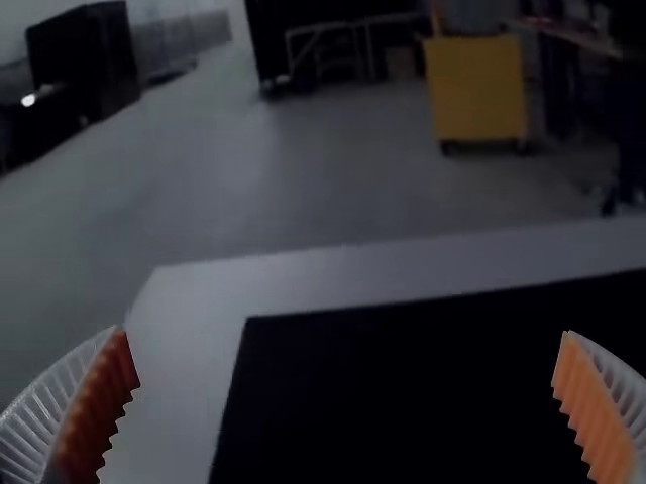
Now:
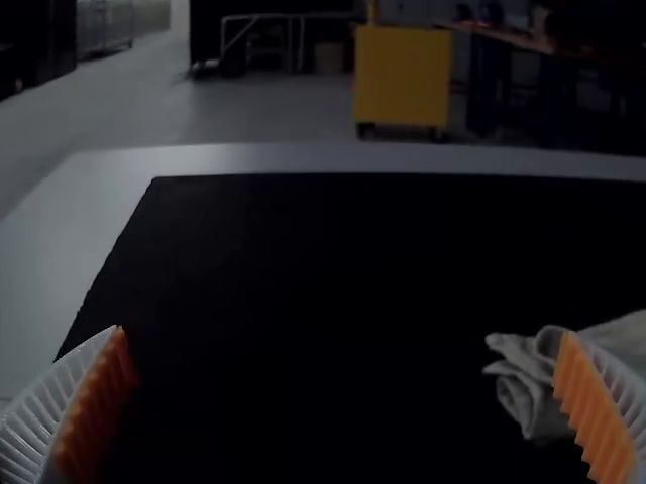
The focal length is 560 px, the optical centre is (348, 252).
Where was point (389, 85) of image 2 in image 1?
[464, 95]
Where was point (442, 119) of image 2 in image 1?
[522, 129]
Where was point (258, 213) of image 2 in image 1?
[356, 366]
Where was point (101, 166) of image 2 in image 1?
[186, 292]
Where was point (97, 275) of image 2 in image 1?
[207, 462]
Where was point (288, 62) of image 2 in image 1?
[359, 71]
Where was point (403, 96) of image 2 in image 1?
[480, 105]
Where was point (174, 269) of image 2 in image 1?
[282, 454]
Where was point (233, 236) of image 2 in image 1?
[334, 404]
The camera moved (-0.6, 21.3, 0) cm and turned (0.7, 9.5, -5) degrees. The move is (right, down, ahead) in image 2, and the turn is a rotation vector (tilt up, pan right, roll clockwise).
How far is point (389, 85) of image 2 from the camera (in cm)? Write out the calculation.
In image 1: (464, 95)
Lens distortion: too large to triangulate
Depth by eye ≈ 435.9 cm
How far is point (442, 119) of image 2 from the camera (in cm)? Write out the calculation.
In image 1: (522, 129)
Lens distortion: too large to triangulate
Depth by eye ≈ 448.4 cm
